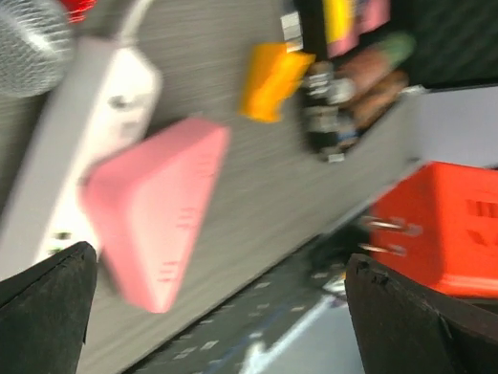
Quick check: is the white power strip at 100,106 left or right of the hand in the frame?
Left
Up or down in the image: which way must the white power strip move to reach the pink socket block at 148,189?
Down
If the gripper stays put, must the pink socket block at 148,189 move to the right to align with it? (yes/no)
Yes
